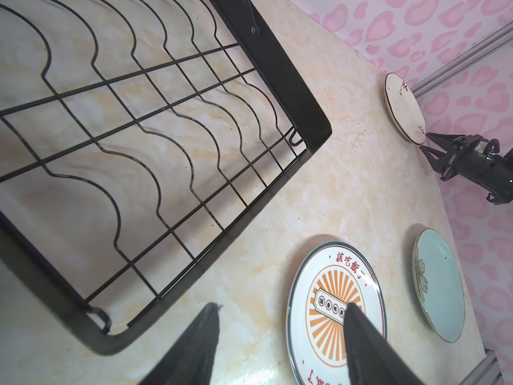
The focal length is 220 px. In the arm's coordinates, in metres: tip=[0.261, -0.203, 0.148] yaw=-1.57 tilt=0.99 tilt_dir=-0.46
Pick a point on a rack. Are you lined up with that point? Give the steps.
Rack: pixel (289, 83)
Going straight down, the gripper lands at: (193, 300)
Error right in the image ~ 0.069 m
Error up in the image ~ 0.234 m
Image right, in the arm's axes = (cos(yaw), sin(yaw)) = (cos(-1.57), sin(-1.57)) = (0.001, -1.000)
Image up, in the arm's axes = (-sin(yaw), cos(yaw)) = (1.000, 0.001)
Move = error right * image right + error up * image up = 0.069 * (0.001, -1.000) + 0.234 * (1.000, 0.001) = (0.234, -0.069) m
Goal = tip + move = (0.261, -0.203) + (0.234, -0.069) = (0.495, -0.272) m
Length of the move = sqrt(0.234**2 + (-0.069)**2) = 0.244 m
Lined up (within 0.02 m)? 0.244 >= 0.02, so no
